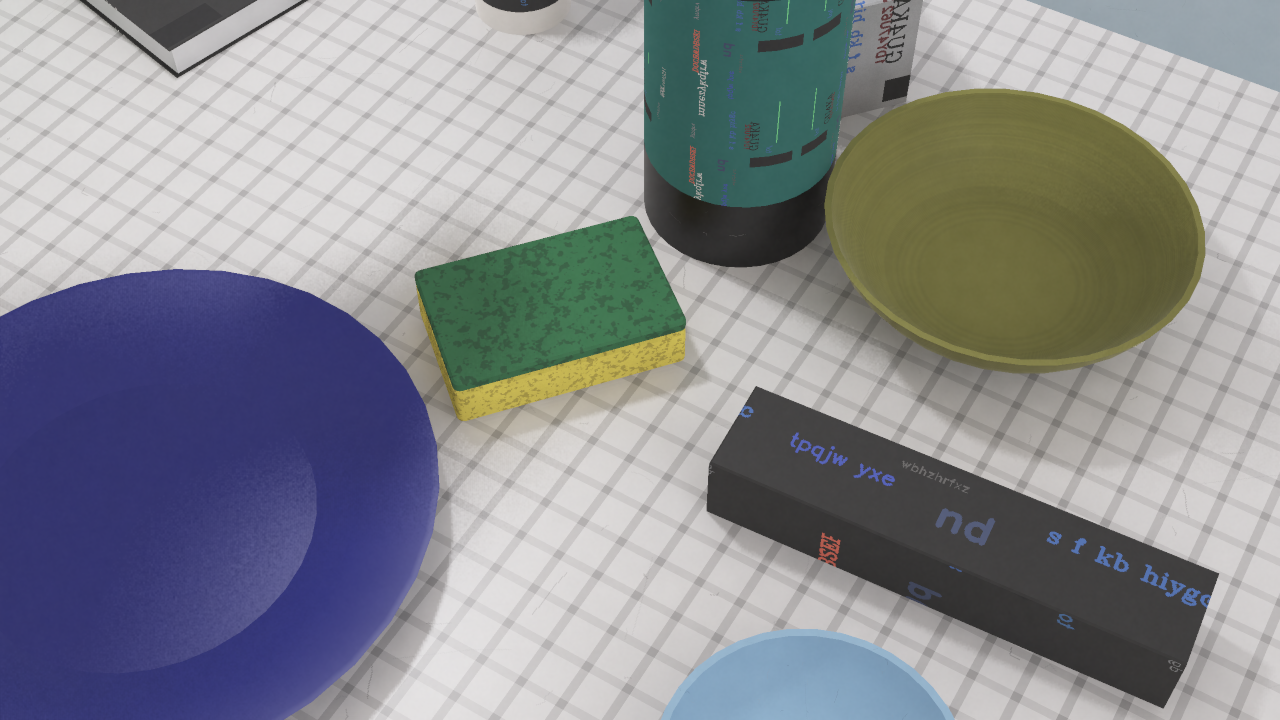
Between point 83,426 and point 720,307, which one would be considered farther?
point 720,307

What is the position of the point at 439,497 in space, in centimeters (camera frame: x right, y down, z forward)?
(-8.3, 5.7, 69.5)

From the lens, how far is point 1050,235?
0.779 m

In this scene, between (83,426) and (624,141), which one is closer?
(83,426)

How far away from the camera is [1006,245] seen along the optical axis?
775mm

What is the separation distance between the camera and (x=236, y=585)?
66.4 cm

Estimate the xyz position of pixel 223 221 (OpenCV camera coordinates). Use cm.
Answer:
(-19.5, -6.5, 79.0)

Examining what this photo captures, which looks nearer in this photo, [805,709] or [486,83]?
[805,709]

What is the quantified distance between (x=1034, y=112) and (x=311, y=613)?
1.306 ft

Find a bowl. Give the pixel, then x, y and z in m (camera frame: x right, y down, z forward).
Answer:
(1014, 229), at (0.174, -0.060, 0.782)

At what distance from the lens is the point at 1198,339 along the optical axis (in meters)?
0.746

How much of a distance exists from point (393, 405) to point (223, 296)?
3.93 inches

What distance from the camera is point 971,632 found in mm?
656

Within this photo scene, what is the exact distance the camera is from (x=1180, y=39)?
3.458 feet

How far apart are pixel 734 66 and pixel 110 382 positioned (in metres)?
0.298

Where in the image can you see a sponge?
[550,317]

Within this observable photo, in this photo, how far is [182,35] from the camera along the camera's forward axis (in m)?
0.844

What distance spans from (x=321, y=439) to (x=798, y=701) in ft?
0.744

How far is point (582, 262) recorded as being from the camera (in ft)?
2.418
